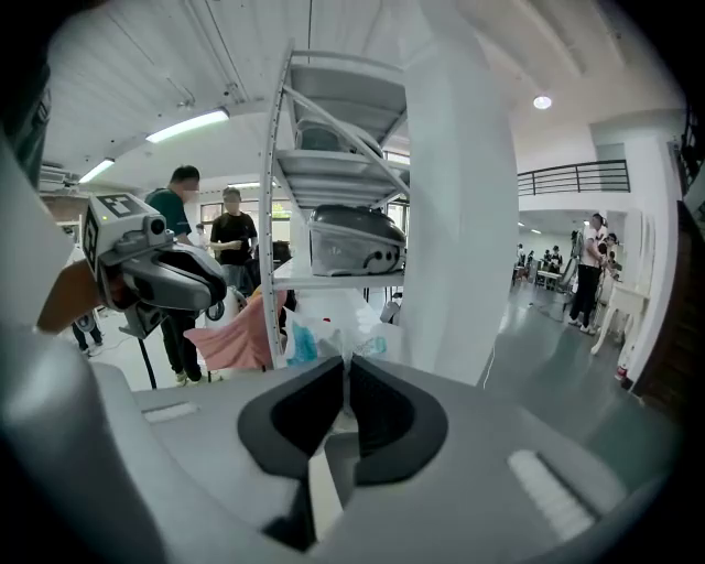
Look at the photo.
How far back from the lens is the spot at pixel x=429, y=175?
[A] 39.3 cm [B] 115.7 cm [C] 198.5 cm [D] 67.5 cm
A
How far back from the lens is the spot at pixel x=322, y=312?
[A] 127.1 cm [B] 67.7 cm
A
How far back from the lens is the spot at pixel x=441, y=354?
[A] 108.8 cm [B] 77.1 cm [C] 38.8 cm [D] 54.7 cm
C
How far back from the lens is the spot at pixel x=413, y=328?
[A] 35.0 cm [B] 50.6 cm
B
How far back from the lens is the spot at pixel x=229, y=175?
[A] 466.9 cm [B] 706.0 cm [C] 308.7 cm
C
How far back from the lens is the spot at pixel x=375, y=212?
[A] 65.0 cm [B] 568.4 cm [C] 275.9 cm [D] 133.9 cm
A
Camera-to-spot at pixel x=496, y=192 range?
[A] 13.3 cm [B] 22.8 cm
B
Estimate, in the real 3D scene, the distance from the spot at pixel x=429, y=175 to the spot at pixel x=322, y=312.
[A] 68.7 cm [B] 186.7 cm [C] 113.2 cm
C
